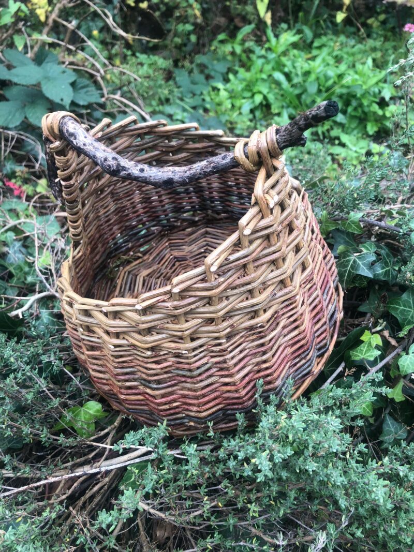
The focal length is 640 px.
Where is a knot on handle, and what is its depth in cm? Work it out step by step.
Position in the image: (258, 150)
Endpoints: (241, 165), (278, 128)
Span in the image = √((278 − 241)² + (165 − 128)²) = 52 px
True span ≈ 6.0 cm
Depth = focal length × true span ÷ span in the image = 640 × 6.0 ÷ 52 = 73.8 cm
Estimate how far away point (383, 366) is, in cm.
87.1
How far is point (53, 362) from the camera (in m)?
0.88
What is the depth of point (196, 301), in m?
0.69
